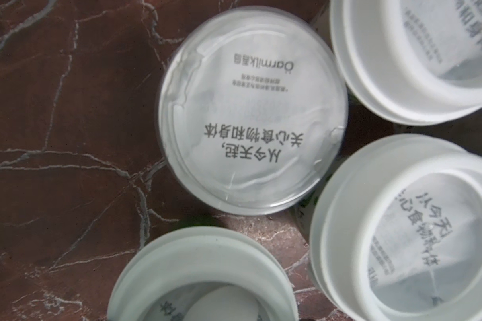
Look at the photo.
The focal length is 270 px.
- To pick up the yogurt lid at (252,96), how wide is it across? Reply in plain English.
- Looks like 0.070m.
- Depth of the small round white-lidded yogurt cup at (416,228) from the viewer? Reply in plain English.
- About 0.101m.
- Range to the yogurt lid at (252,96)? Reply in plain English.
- It's roughly 0.102m from the lens.
